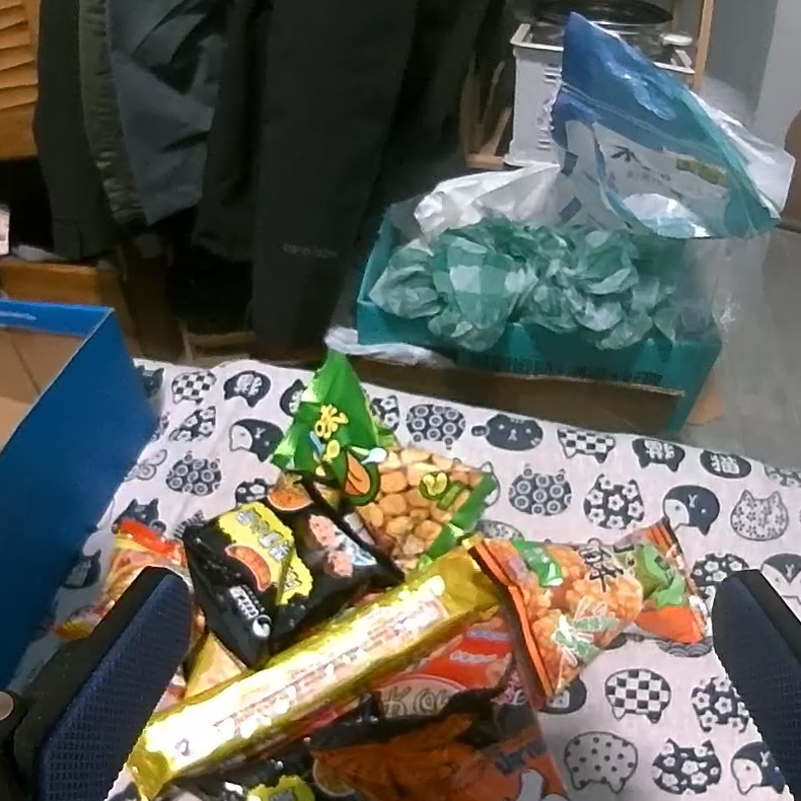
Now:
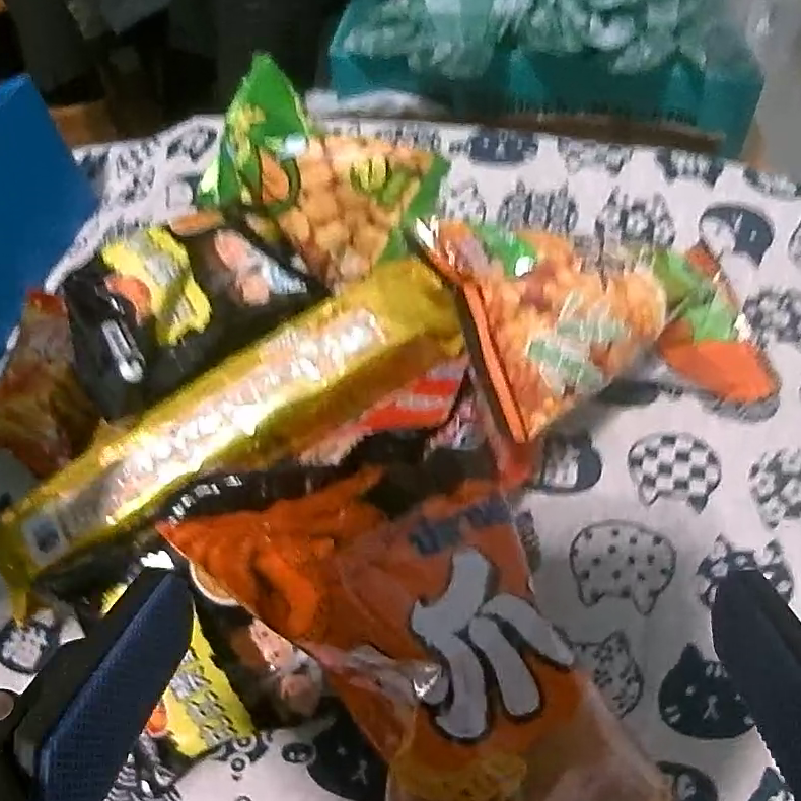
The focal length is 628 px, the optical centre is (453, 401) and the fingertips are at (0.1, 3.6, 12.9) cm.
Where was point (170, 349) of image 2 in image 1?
[283, 608]
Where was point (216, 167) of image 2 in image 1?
[293, 439]
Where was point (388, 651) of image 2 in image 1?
out of view
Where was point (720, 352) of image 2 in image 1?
[674, 613]
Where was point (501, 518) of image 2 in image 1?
[543, 748]
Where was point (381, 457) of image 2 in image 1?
[464, 710]
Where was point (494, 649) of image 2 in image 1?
out of view
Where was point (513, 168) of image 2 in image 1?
[522, 453]
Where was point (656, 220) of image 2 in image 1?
[630, 500]
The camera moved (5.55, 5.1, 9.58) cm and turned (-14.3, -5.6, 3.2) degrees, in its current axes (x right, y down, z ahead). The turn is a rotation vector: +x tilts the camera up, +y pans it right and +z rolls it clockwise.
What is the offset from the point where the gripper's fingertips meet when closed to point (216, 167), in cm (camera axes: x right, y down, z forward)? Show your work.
Same point in image 1: (293, 439)
Lens distortion: too large to triangulate
Depth ≈ 28.6 cm
Right of the camera ≈ -12.0 cm
Down from the camera ≈ -11.8 cm
Offset = (right, down, depth) - fingertips = (-12.0, -11.8, 28.6) - (0.1, 3.6, 12.9) = (-12.1, -15.4, 15.7) cm
Between the fingers? no
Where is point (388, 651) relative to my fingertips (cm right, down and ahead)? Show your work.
Same point in image 1: out of view, so can't triangulate
Depth ≈ 13.1 cm
Right of the camera ≈ -1.4 cm
Down from the camera ≈ 5.6 cm
Offset = (right, down, depth) - fingertips = (-1.4, 5.6, 13.1) - (0.1, 3.6, 12.9) = (-1.5, 2.0, 0.2) cm
Between the fingers? no
